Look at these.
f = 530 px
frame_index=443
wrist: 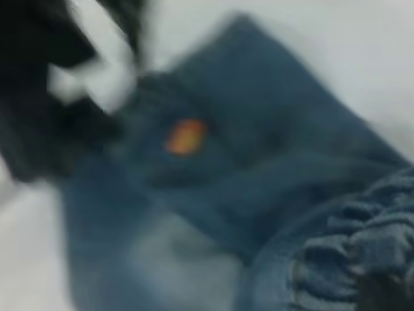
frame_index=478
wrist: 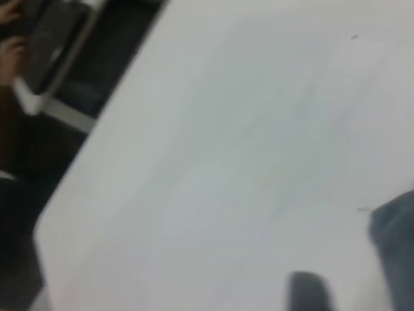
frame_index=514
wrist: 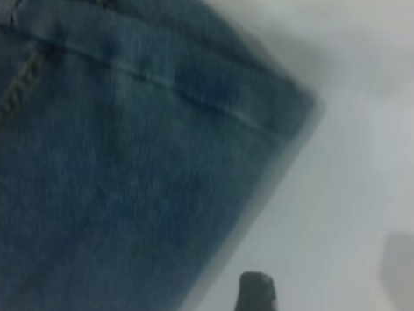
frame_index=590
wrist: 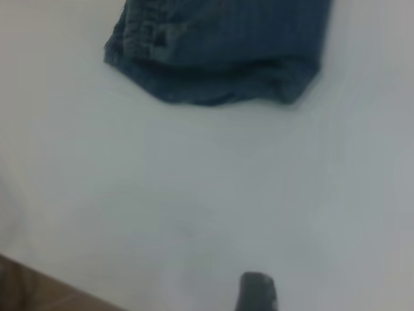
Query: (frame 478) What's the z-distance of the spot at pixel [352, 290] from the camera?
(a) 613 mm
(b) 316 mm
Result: (b)
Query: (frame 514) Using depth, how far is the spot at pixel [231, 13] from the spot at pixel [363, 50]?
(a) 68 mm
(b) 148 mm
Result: (a)
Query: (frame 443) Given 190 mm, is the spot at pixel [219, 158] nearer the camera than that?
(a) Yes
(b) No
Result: (b)
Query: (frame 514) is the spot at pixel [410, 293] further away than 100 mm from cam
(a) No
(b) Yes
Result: (b)
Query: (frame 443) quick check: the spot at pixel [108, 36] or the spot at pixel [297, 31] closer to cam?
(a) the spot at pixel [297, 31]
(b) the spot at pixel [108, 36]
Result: (a)
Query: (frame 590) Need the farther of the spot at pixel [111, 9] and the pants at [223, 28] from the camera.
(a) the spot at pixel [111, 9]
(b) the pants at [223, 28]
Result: (a)
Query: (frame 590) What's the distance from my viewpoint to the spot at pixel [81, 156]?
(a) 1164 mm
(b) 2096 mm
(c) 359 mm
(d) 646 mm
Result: (d)
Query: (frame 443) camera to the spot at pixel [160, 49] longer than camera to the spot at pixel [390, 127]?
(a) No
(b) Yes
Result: (b)
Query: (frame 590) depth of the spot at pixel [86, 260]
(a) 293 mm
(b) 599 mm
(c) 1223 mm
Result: (b)
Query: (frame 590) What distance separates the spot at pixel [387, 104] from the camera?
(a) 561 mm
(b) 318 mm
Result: (a)
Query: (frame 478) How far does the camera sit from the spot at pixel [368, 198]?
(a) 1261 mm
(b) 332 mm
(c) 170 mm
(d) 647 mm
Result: (b)
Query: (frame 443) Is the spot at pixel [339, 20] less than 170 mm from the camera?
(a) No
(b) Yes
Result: (a)
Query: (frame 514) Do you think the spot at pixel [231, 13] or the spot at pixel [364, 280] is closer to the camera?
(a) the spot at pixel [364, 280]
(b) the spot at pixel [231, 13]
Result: (a)
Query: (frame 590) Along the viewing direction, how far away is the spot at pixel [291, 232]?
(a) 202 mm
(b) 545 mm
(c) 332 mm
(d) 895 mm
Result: (b)
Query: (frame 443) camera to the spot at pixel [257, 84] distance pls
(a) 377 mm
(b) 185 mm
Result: (a)
